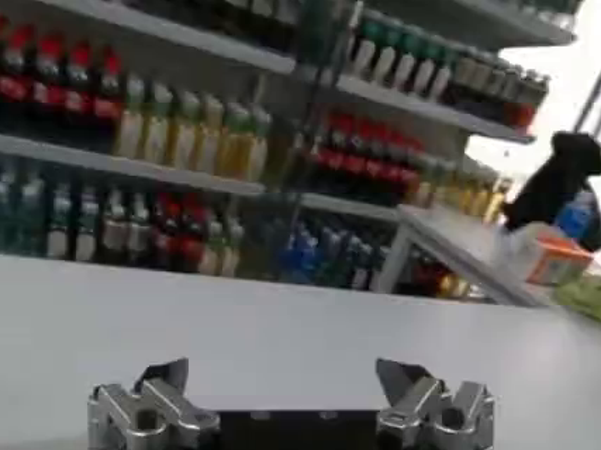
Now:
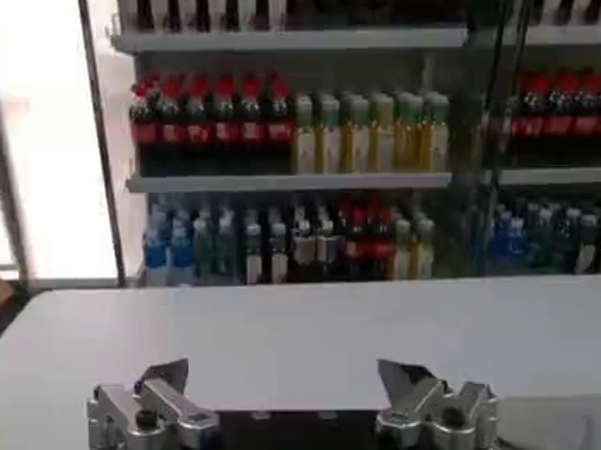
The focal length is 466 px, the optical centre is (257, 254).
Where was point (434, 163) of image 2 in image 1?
[250, 174]
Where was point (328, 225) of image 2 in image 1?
[143, 214]
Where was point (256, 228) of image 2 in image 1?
[66, 203]
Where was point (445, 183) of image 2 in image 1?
[257, 194]
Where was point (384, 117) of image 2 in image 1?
[212, 121]
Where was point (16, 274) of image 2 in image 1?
out of view
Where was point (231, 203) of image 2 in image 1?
[41, 172]
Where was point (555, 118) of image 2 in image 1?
[352, 158]
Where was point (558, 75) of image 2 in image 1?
[359, 122]
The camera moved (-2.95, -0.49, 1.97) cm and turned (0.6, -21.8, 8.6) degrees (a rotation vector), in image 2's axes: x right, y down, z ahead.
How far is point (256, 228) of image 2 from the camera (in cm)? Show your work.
Same point in image 1: (66, 203)
Lens distortion: small
With the camera's turn undone = (66, 203) rotated by (-0.6, 21.8, -8.6) degrees = (248, 226)
Parallax in x = 248 - 256 = -8 px, too small to triangulate
Depth ≈ 133.2 cm
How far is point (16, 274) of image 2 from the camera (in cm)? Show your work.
Same point in image 1: out of view, so can't triangulate
Depth ≈ 205.1 cm
